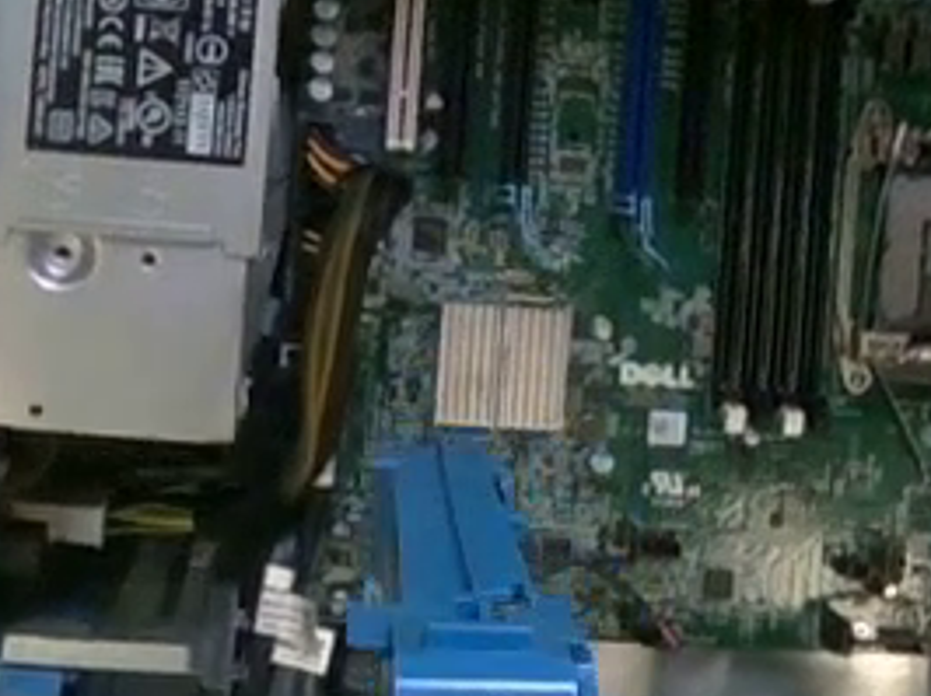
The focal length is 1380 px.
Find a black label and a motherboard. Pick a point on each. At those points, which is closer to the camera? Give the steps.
Black label: pixel (145, 43), depth ≈ 31.8 cm
Motherboard: pixel (782, 117), depth ≈ 48.0 cm
Compare the depths: 31.8 < 48.0
Closer to the camera: black label
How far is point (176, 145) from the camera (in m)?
0.318
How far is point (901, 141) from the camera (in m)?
0.481
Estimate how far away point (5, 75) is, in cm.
31.5
